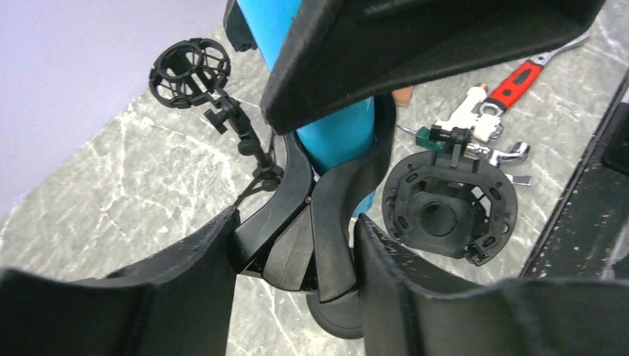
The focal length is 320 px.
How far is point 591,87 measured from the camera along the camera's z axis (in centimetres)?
48.5

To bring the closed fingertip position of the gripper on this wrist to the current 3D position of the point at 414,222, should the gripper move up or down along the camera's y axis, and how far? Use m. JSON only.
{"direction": "down", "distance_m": 0.022}

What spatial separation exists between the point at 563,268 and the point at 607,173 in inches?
5.98

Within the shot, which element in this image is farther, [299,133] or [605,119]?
[605,119]

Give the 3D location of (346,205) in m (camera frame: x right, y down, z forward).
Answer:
(0.012, 0.010, 0.122)

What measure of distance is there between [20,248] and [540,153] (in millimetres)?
815

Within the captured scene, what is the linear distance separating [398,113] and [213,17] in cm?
45.9

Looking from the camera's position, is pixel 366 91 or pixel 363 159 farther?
pixel 363 159

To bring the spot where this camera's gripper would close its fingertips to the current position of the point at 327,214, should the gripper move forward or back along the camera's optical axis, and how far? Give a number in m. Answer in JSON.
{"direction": "back", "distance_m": 0.032}

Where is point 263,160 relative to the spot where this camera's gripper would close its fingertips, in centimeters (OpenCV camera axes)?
(-5.8, -4.3, 26.4)

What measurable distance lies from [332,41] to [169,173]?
52.8 centimetres

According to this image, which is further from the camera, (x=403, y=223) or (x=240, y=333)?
(x=240, y=333)

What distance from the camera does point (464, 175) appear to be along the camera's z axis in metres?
0.253

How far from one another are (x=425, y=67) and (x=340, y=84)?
22 millimetres

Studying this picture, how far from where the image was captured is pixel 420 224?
30.0 cm

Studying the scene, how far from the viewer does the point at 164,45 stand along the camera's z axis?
62.9 cm

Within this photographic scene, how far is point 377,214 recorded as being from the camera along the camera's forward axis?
44.7cm

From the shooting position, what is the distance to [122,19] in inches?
21.61

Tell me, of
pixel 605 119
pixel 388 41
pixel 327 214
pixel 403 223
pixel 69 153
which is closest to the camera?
pixel 388 41

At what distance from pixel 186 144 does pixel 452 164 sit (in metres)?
0.446

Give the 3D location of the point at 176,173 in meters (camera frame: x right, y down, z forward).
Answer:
(-0.229, -0.010, 0.533)

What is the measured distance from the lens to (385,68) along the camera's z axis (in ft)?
0.264

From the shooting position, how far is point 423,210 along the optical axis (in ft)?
0.993

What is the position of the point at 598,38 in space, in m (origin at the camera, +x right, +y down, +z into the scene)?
(0.470, -0.232, 0.522)

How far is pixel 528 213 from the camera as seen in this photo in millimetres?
416

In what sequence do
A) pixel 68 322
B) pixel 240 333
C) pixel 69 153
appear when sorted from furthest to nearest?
pixel 69 153
pixel 240 333
pixel 68 322

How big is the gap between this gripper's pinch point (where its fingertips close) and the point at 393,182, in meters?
0.147
